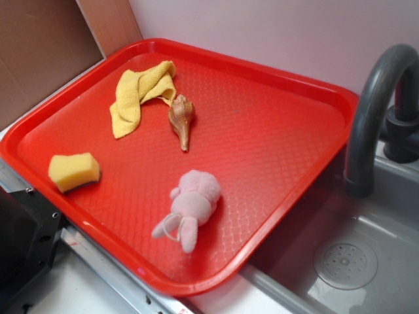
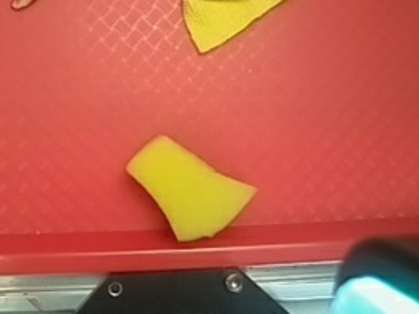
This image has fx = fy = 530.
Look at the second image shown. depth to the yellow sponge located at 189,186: 27.3 cm
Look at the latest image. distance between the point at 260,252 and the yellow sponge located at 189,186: 5.3 cm
